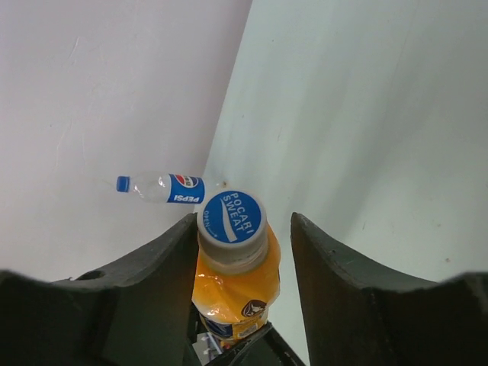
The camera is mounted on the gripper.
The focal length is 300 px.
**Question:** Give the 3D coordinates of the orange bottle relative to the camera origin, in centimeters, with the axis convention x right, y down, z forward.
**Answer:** (-0.5, 5.0, 14.6)

